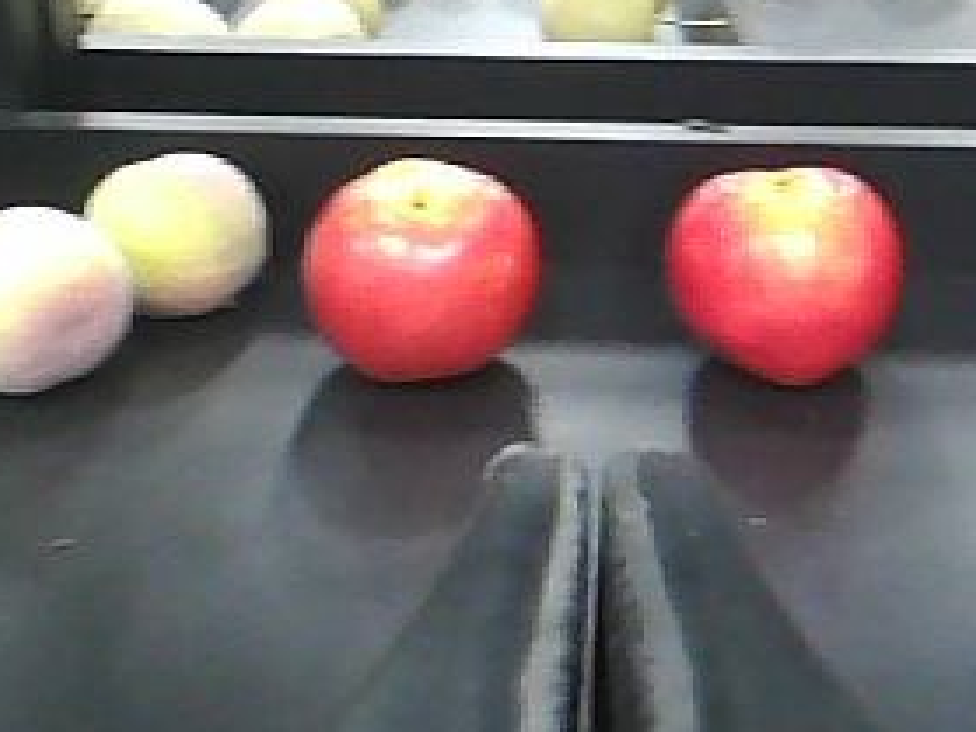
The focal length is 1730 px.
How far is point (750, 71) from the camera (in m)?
0.92
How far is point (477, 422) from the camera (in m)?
0.71
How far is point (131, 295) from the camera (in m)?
0.75
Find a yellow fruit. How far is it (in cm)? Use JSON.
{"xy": [183, 215], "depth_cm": 77.2}
